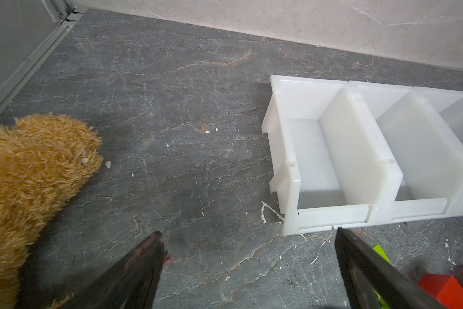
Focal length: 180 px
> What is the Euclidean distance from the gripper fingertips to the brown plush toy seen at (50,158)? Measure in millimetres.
174
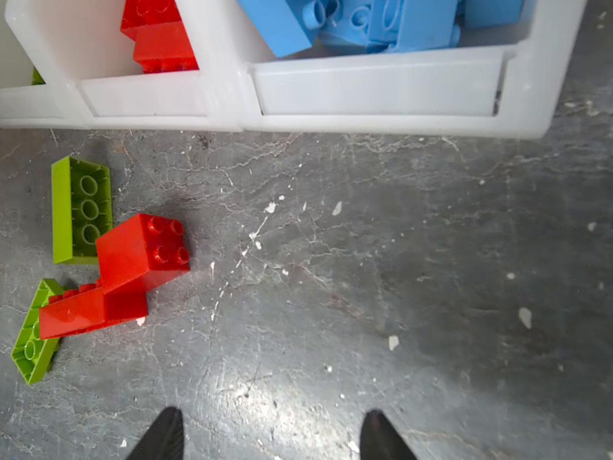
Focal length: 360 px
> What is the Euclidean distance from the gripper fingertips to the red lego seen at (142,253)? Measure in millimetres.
125
